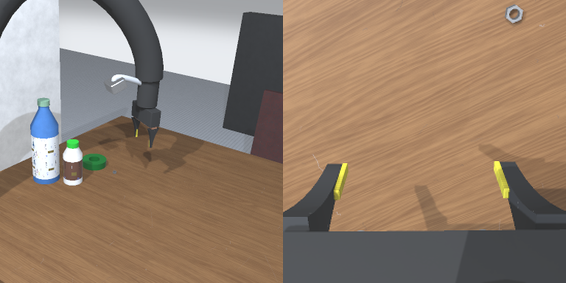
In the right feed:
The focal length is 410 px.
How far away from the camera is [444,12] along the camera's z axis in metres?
0.26

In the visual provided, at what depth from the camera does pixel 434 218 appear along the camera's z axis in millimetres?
330

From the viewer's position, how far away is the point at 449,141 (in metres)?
0.30

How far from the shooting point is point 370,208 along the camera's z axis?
12.72 inches

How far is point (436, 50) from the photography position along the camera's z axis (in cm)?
27.0

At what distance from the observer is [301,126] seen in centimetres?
29.0
